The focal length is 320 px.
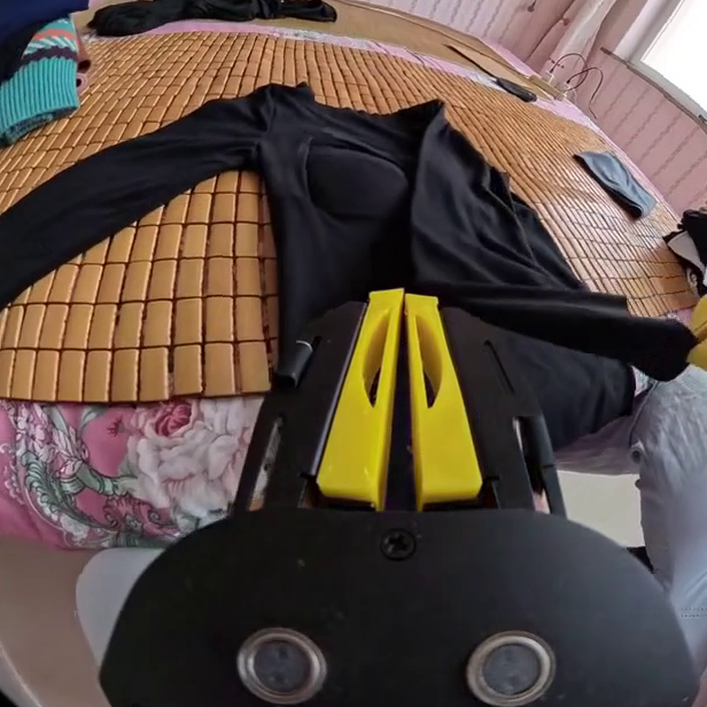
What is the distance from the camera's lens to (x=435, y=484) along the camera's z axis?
0.07m

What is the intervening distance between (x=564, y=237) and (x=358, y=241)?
373 mm

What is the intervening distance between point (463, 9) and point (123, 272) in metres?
2.30

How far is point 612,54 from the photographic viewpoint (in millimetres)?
983

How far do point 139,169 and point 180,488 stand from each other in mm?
334

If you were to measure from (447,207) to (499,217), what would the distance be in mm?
83

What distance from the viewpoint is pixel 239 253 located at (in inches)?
11.55

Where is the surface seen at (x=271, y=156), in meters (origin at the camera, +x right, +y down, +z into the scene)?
(-0.105, -0.224, 0.331)

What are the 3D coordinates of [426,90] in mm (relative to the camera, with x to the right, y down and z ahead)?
(152, -617, 582)

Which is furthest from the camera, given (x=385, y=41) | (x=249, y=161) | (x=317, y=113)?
(x=385, y=41)

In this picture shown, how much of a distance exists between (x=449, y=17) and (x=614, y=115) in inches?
48.83

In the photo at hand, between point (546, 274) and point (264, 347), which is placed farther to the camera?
point (546, 274)

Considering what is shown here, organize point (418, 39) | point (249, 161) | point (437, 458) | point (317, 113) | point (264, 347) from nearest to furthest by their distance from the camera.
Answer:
point (437, 458), point (264, 347), point (249, 161), point (317, 113), point (418, 39)

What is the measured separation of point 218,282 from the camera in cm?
27.7

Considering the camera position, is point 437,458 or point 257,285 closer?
point 437,458

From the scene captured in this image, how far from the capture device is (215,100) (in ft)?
1.17

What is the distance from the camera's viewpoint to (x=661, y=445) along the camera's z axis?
1.057ft

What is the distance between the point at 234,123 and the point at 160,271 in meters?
0.26

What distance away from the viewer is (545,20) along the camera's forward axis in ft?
3.62

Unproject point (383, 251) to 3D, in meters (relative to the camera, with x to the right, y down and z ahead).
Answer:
(0.030, -0.105, 0.323)

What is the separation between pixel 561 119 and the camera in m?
0.81

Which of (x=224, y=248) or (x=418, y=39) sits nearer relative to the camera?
(x=224, y=248)

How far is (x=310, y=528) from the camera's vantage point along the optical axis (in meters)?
0.06
